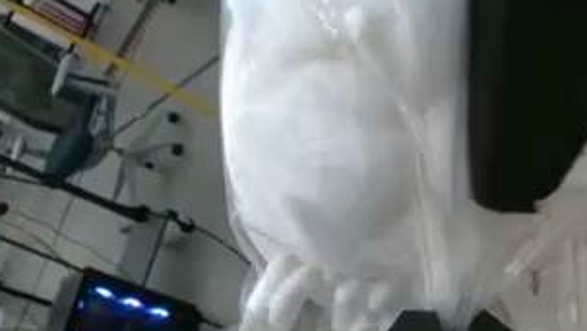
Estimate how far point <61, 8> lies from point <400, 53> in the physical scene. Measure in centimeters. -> 630.1 centimeters
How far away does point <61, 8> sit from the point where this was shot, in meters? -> 5.921 meters
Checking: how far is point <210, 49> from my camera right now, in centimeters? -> 388.4 centimeters
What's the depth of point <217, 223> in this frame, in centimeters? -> 276.8 centimeters
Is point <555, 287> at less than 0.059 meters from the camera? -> no
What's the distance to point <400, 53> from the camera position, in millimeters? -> 102 millimeters
